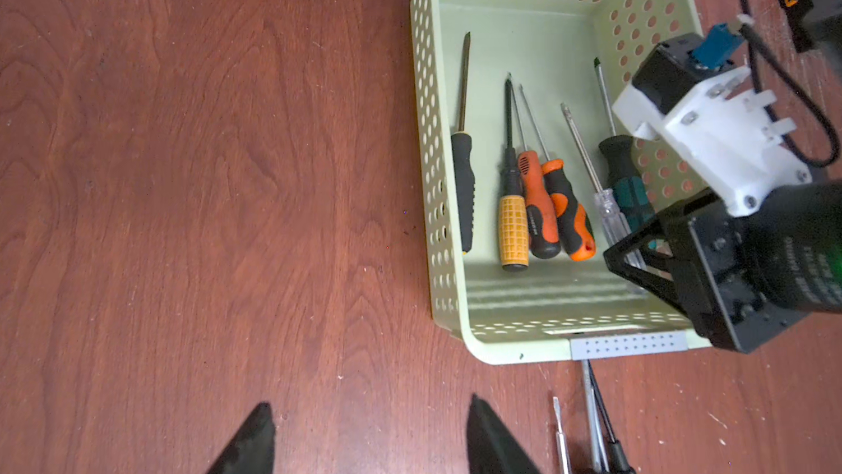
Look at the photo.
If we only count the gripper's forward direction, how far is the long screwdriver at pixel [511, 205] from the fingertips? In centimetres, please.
Approximately 20.2 centimetres

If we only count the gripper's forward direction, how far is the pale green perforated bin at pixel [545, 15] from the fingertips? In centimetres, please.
Approximately 33.1 centimetres

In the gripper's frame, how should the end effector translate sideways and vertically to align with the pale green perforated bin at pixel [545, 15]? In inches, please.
Right 6.6 inches, then up 2.9 inches

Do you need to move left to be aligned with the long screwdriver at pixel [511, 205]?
No

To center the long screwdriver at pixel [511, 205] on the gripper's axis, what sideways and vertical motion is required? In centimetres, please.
Right 11.1 centimetres, then down 5.0 centimetres

